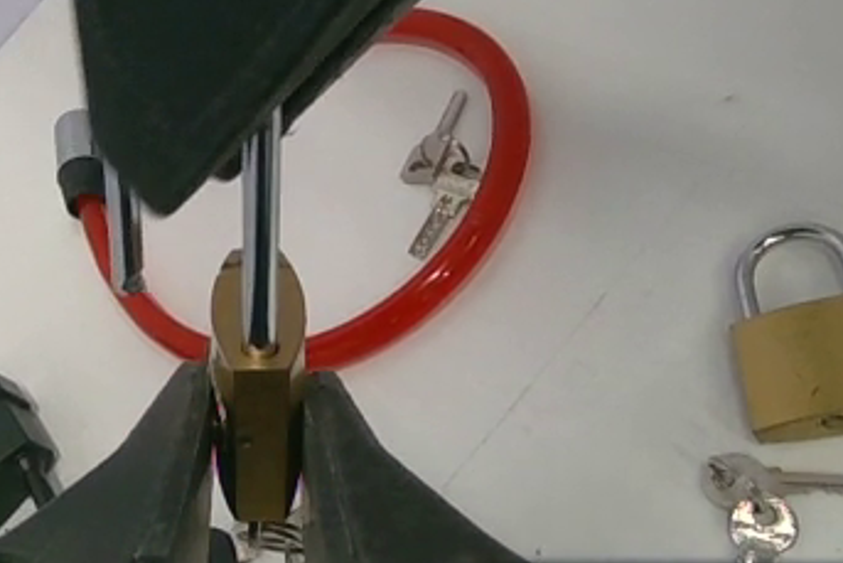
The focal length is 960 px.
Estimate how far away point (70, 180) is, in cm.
44.0
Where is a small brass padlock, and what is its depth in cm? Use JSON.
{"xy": [824, 362], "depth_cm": 22.5}
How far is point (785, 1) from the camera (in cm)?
29.8
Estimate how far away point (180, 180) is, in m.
0.099
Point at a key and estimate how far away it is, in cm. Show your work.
Position in the image: (458, 180)
Edge pixels: (410, 244), (472, 165)
Size in the image = sqrt((472 - 410)^2 + (244 - 165)^2) = 100 px
Actual size ≈ 3.5 cm
Depth = focal length * actual size / size in the image = 960 * 3.5 / 100 = 33.6 cm
